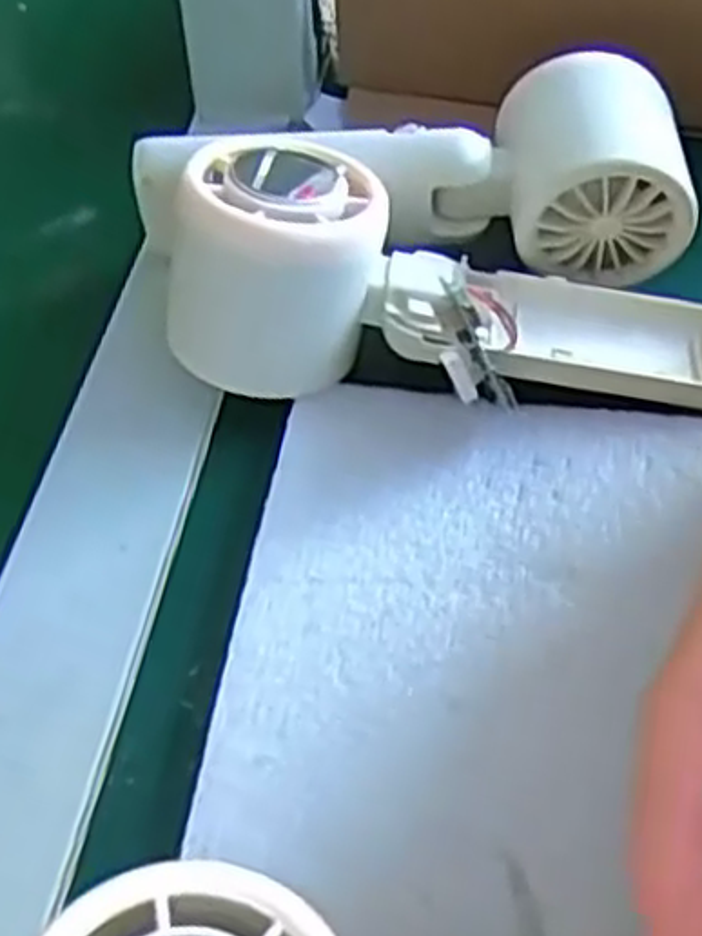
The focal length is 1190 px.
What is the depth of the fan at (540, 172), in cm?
36.3
